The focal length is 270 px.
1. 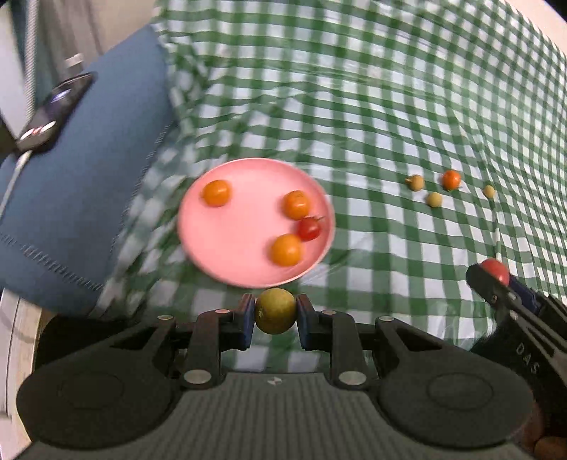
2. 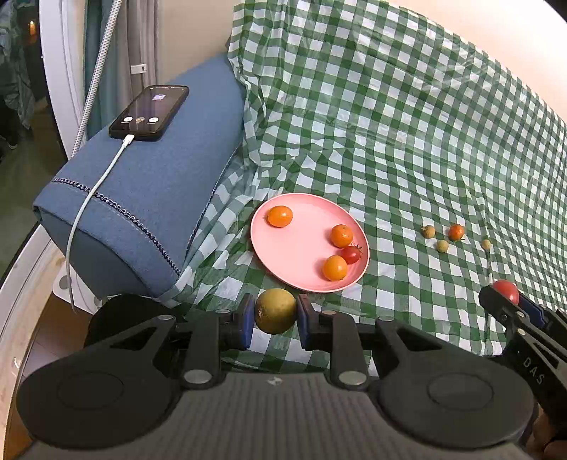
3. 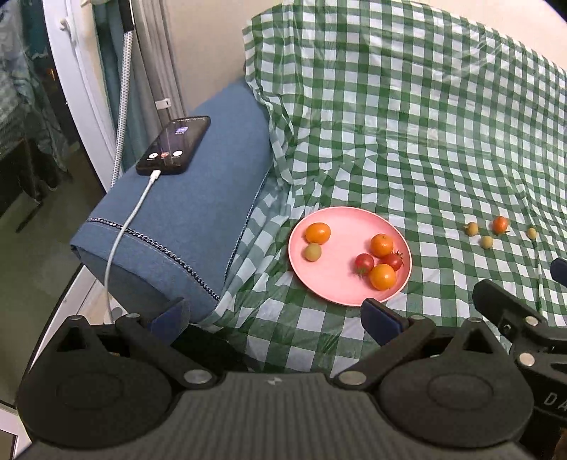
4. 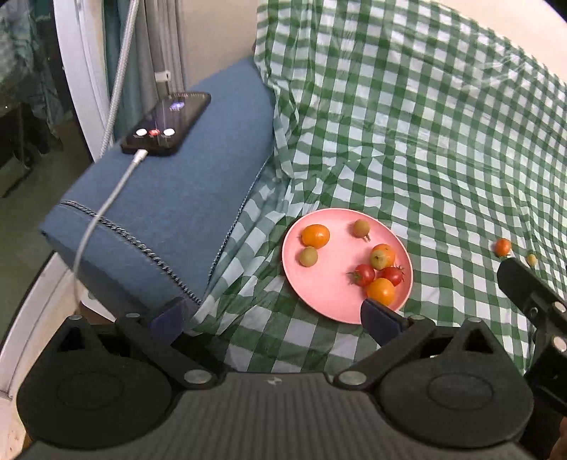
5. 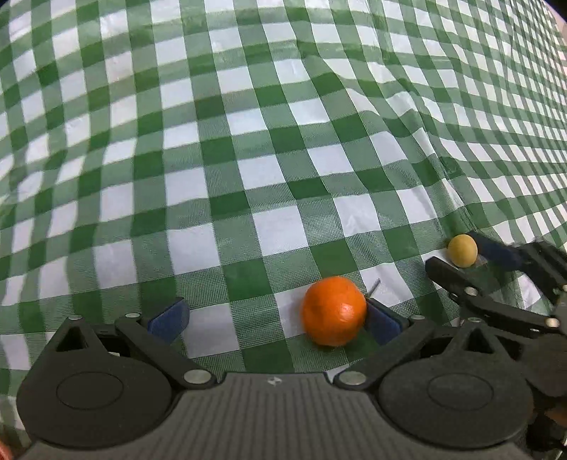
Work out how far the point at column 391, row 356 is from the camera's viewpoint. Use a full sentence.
In this image, the depth of the point at column 391, row 356 is roughly 2.6 in.

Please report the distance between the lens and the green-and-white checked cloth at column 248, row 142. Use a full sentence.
From where the picture was taken, the green-and-white checked cloth at column 248, row 142 is about 8.5 in away.

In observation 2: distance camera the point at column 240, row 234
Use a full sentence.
The distance between the lens and the point at column 240, row 234 is 15.6 in.

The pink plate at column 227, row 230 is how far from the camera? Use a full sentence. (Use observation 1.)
The depth of the pink plate at column 227, row 230 is 13.4 in.

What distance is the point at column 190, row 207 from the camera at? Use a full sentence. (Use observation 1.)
The point at column 190, row 207 is at a depth of 13.2 in.

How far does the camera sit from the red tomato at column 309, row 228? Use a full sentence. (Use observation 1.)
The estimated depth of the red tomato at column 309, row 228 from the camera is 13.0 in.

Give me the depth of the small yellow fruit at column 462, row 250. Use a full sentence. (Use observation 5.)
The picture puts the small yellow fruit at column 462, row 250 at a depth of 6.6 in.

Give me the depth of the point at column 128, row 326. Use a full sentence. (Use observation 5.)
Looking through the camera, the point at column 128, row 326 is about 3.2 in away.

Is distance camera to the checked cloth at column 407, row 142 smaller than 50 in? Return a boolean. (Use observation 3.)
true

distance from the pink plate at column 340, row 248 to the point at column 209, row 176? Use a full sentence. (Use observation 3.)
The distance of the pink plate at column 340, row 248 from the point at column 209, row 176 is about 9.2 in.

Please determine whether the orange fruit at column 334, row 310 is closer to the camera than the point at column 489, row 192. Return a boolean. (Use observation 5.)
true

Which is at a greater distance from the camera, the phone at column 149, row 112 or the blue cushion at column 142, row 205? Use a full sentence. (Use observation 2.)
Out of the phone at column 149, row 112 and the blue cushion at column 142, row 205, the one further from the camera is the phone.

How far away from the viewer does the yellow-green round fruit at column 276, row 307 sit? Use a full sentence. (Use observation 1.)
The distance from the camera to the yellow-green round fruit at column 276, row 307 is 4.9 in.

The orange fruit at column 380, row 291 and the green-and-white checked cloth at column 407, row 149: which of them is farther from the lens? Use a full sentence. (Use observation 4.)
In terms of distance to the camera, between the orange fruit at column 380, row 291 and the green-and-white checked cloth at column 407, row 149 the larger belongs to the green-and-white checked cloth.

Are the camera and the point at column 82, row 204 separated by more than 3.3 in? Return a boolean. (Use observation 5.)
true

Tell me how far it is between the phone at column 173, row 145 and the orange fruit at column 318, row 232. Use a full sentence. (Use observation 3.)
Taking depth into account, the phone at column 173, row 145 and the orange fruit at column 318, row 232 are 10.2 in apart.

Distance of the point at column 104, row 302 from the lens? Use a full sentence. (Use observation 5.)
The camera sees the point at column 104, row 302 at a depth of 5.8 in.

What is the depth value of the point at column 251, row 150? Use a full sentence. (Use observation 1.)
Measured from the camera, the point at column 251, row 150 is 16.6 in away.

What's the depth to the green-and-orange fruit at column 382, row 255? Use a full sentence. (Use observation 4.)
The picture puts the green-and-orange fruit at column 382, row 255 at a depth of 14.1 in.

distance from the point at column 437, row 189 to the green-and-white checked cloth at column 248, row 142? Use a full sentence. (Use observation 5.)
Taking depth into account, the point at column 437, row 189 and the green-and-white checked cloth at column 248, row 142 are 6.8 in apart.

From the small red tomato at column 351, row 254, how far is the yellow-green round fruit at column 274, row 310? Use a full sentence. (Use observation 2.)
The distance from the small red tomato at column 351, row 254 to the yellow-green round fruit at column 274, row 310 is 12.0 in.

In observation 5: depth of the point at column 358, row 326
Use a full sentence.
The range from the camera to the point at column 358, row 326 is 5.1 in.

